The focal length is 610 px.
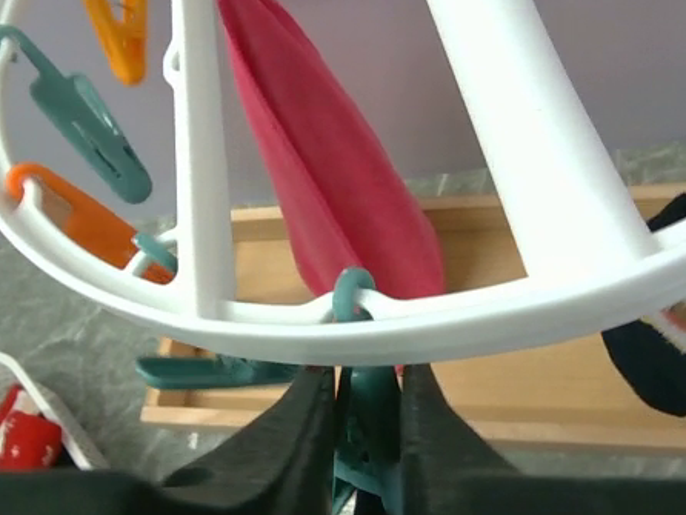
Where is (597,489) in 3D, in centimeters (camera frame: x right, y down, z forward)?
(1.4, 1.3, 3.1)

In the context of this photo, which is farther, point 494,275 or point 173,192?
point 173,192

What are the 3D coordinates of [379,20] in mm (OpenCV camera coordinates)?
(30, -192, 499)

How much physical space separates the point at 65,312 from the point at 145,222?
0.487 ft

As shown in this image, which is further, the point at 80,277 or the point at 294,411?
the point at 80,277

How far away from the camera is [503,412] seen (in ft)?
1.749

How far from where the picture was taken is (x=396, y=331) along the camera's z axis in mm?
110

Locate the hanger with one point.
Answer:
(536, 306)

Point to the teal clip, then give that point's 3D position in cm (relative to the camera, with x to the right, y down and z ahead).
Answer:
(369, 421), at (0.6, 3.5, 12.8)

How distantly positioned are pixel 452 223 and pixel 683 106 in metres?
0.247

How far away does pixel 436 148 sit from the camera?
2.084ft

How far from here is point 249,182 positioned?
2.328 ft

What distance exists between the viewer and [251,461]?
8.0 centimetres

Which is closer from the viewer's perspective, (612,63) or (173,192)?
(612,63)

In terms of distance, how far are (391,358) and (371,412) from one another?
1.7cm

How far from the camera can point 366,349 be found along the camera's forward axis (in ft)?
0.381

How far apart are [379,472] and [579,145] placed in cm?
7.9

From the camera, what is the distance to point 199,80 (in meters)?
0.167

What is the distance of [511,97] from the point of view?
0.405 feet
